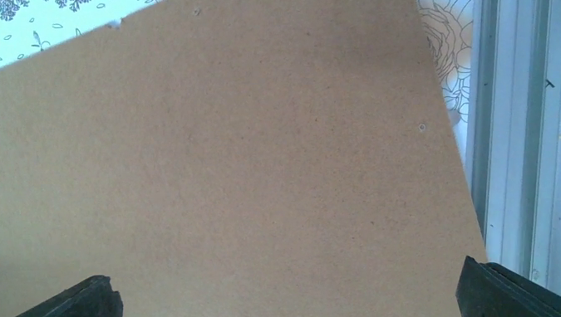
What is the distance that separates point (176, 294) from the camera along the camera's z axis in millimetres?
218

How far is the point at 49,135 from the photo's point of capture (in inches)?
9.18

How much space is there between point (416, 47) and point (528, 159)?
0.10m

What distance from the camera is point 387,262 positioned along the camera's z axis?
193mm

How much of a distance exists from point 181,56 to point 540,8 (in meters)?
0.20

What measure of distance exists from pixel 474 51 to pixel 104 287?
204mm

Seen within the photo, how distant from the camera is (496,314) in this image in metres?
0.08

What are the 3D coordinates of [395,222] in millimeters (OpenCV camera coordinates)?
(62, 35, 192)

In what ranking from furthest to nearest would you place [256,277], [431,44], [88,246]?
[88,246]
[256,277]
[431,44]

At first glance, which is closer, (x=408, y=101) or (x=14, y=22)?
(x=408, y=101)

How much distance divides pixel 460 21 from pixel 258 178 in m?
0.13

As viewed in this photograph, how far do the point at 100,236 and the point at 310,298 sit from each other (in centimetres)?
14.0

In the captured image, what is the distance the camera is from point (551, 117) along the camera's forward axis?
0.20 meters

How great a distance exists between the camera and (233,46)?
8.07 inches

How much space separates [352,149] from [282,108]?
0.148 ft

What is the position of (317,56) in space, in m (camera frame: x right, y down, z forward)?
(0.020, -0.055, 0.196)

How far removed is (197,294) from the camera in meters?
0.21

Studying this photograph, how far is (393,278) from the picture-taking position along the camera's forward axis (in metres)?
0.19

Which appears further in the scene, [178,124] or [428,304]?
[178,124]

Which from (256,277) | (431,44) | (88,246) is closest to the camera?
(431,44)

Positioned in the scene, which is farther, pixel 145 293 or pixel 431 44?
pixel 145 293

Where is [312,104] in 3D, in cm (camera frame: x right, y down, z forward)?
(1.8, -3.0, 19.8)

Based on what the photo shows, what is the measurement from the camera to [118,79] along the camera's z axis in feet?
0.73
